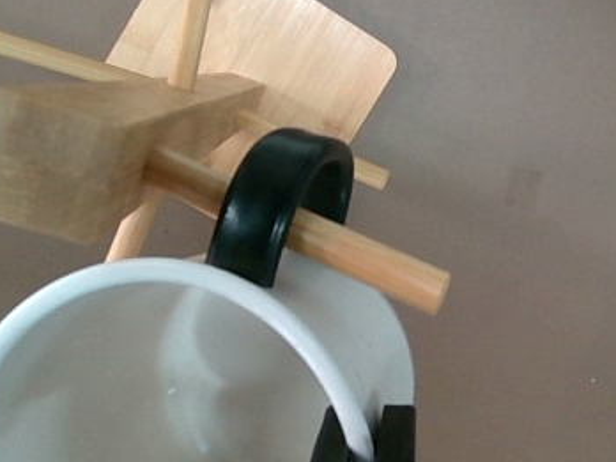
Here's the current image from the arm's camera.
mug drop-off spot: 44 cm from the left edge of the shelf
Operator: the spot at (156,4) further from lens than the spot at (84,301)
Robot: yes
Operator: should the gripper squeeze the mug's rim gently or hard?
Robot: gently
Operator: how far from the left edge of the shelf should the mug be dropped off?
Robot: it should go 44 cm from the left edge of the shelf.
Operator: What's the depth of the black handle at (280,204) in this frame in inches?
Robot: 5.7 inches
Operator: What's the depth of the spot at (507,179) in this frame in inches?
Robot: 18.7 inches
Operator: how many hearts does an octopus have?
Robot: an octopus has three hearts.
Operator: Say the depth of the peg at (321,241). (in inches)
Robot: 6.0 inches
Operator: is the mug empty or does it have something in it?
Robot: looks empty
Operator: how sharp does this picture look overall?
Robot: a bit soft and grainy
